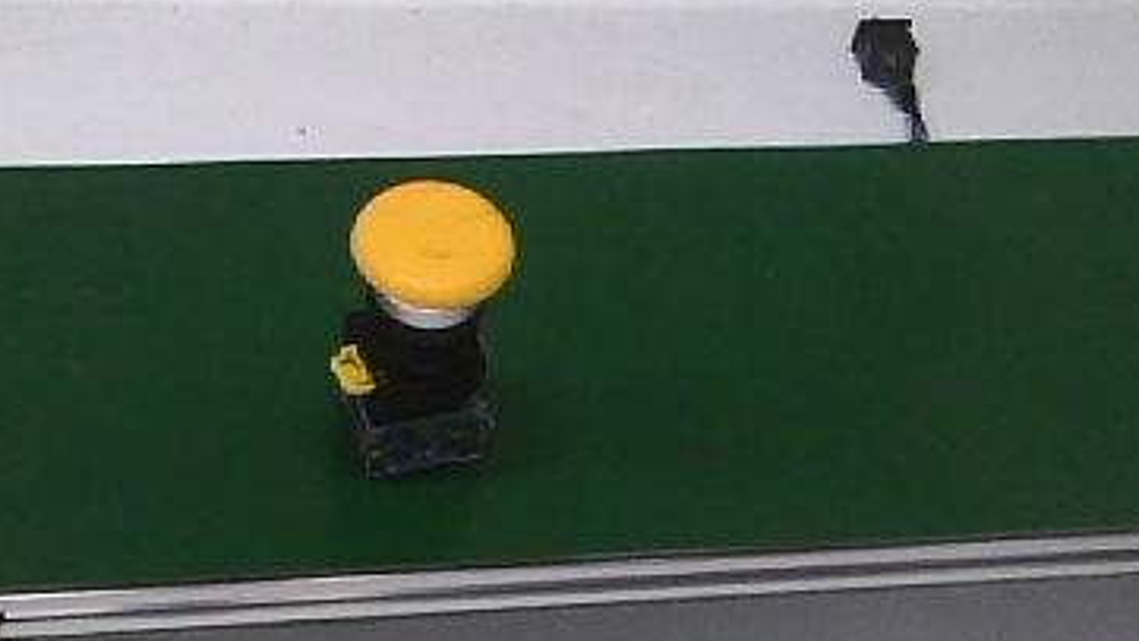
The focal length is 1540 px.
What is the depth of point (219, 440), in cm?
40.9
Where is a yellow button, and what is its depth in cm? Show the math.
Position in the image: (433, 247)
Endpoints: (351, 244), (512, 244)
Apparent size = 512 - 351 = 161 px
Real size ≈ 3.8 cm
Depth = focal length · real size / apparent size = 1540 · 3.8 / 161 = 36.3 cm
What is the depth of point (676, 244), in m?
0.46
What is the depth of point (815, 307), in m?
0.45
